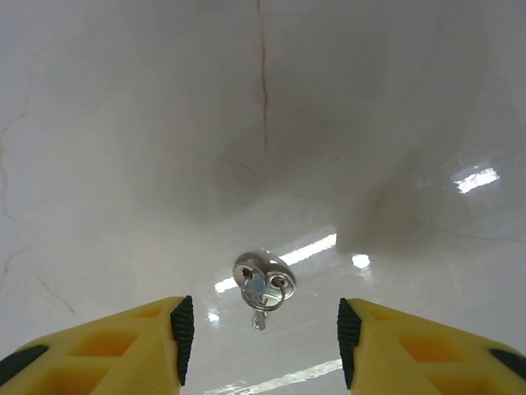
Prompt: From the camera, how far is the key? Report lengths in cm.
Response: Around 11.9 cm

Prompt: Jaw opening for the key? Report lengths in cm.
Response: Around 2.2 cm

